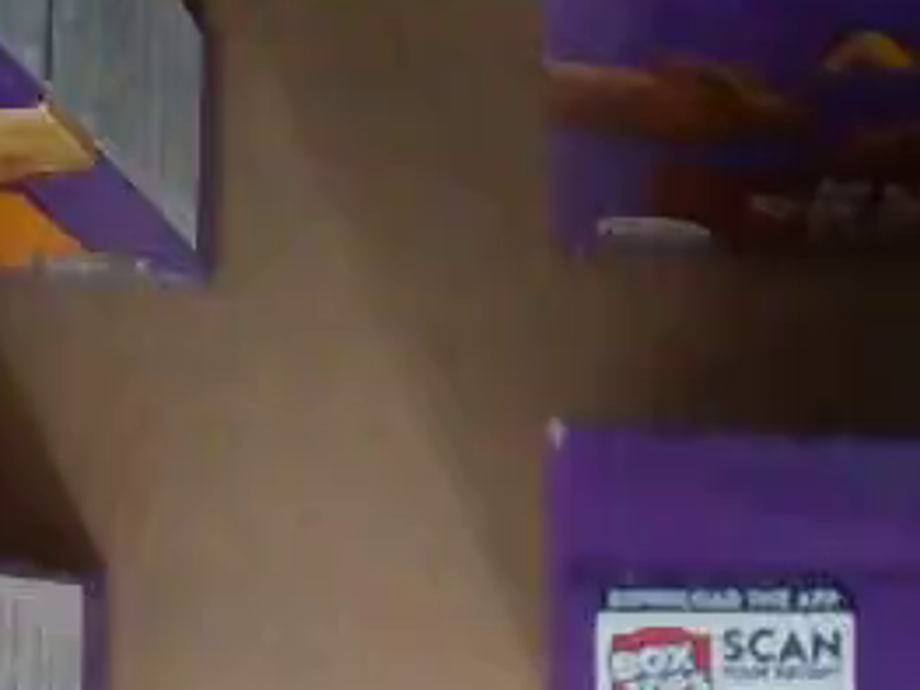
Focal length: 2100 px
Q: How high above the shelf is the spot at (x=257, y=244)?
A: 0.0 cm
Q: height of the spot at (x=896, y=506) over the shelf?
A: 20.2 cm
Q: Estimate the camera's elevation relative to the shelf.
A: 40.6 cm
